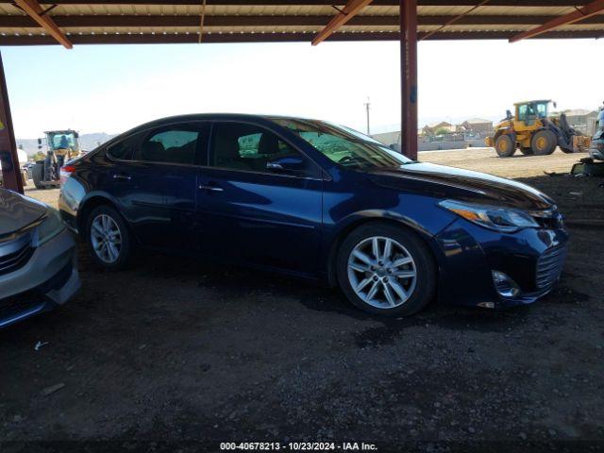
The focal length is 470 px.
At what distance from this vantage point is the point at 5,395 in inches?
99.5

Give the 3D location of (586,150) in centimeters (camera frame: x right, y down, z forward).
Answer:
(1395, -372, 2297)

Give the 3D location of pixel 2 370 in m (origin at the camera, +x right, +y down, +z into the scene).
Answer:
(-1.80, 0.86, 2.81)

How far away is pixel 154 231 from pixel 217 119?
3.91ft

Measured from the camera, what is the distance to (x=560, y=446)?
78.0 inches

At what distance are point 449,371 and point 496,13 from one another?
1118cm

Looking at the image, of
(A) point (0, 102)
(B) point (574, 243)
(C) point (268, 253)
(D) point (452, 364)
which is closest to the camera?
(D) point (452, 364)

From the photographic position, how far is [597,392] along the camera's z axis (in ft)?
7.79

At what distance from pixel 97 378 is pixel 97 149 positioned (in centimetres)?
302

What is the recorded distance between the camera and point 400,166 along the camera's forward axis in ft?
13.1

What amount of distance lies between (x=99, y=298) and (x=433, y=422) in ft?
9.80

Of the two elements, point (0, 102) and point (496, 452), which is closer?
point (496, 452)

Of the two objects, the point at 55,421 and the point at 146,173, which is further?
the point at 146,173

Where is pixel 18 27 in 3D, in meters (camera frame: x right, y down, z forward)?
(-5.77, -4.04, 9.53)

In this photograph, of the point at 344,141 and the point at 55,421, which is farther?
the point at 344,141

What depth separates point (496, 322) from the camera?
3.23 metres

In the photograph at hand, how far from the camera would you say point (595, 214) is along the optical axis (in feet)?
22.5

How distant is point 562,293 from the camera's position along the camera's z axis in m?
3.75

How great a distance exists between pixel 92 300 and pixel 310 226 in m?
1.99

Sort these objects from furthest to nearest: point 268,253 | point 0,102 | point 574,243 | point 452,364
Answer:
1. point 0,102
2. point 574,243
3. point 268,253
4. point 452,364

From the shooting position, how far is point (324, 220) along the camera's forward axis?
11.4 feet

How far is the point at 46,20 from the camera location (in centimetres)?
877

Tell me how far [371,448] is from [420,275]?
4.75 feet
